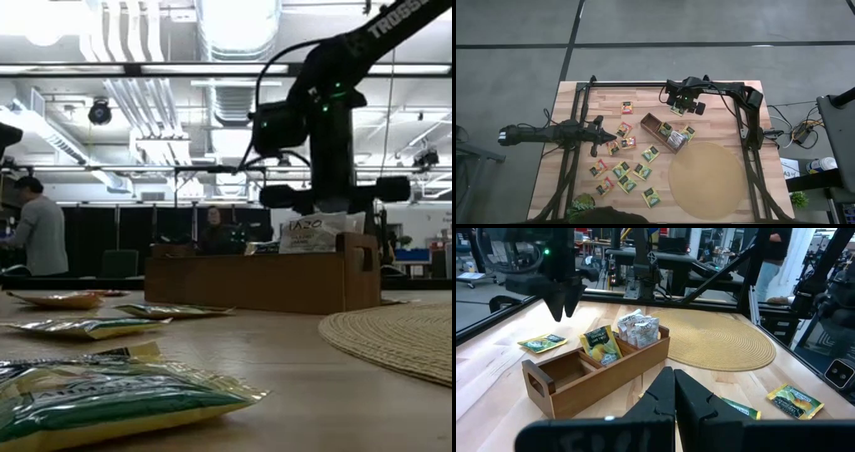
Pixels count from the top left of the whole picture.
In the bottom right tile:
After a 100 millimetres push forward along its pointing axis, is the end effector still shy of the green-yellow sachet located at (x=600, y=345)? yes
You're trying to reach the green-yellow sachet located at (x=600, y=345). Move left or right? left
